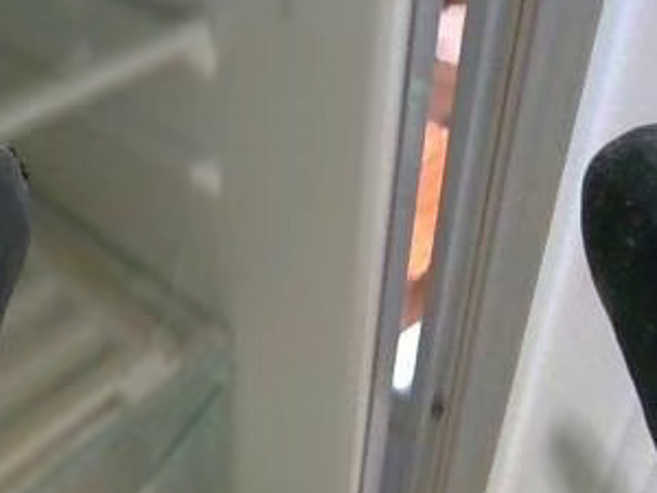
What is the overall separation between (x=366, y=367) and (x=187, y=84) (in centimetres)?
15.4

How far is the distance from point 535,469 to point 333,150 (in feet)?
0.53

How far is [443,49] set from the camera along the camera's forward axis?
0.985ft

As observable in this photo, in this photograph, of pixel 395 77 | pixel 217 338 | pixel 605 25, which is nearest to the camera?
pixel 605 25

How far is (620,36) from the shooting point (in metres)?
0.26

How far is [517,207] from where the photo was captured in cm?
32.3

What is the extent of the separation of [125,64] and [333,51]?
0.09 m

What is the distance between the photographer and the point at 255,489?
0.56m

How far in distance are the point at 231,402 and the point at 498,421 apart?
176 mm

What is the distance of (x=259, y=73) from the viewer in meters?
0.35

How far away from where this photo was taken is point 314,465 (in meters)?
0.50

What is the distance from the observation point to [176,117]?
0.40 m

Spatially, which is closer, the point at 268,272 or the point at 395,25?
the point at 395,25

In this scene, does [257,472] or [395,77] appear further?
[257,472]

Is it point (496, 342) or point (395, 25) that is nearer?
point (395, 25)

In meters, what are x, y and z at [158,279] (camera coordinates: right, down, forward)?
(-0.092, 0.018, 0.480)

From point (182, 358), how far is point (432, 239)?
0.16m

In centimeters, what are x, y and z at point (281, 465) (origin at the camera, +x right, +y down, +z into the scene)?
(-2.8, 12.4, 52.2)

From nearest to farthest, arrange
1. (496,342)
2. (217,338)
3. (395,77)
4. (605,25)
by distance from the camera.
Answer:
1. (605,25)
2. (395,77)
3. (496,342)
4. (217,338)

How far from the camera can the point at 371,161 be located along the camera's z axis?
0.34 meters

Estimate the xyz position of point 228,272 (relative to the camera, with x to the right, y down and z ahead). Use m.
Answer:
(-0.051, 0.013, 0.448)

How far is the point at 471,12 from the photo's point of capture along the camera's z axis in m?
0.28

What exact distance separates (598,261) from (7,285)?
66 mm
